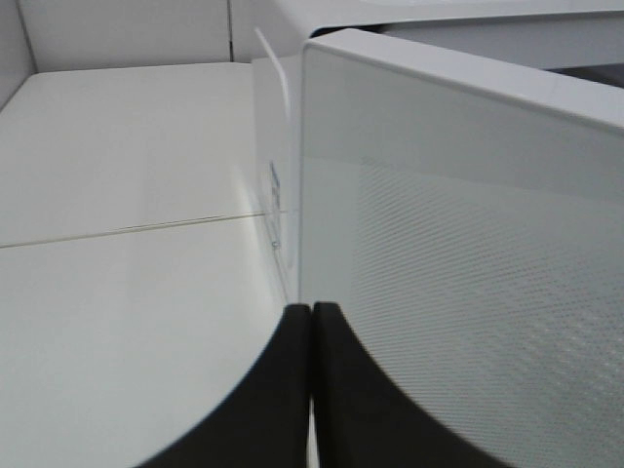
From where this photo was taken, how far away is the microwave door near <458, 245>? Roughly is fine. Tell me briefly.
Depth: 8 inches.
Does the point at <144, 206> sit beyond the 30 inches mark from the camera?
nope
How much distance separates the camera from the point at <95, 238>? Roughly is fine. Tell me briefly.
It's 21 inches away.
How far from the camera would you say the point at <385, 84> is? Roughly is fine. Tell me briefly.
Roughly 8 inches.
Compute the depth of the point at <94, 218> in camera coordinates. Roughly is fine. Tell me briefly.
I'd estimate 22 inches.
Measured from the camera, is the point at <396, 265> farther than the point at <226, 281>?
nope
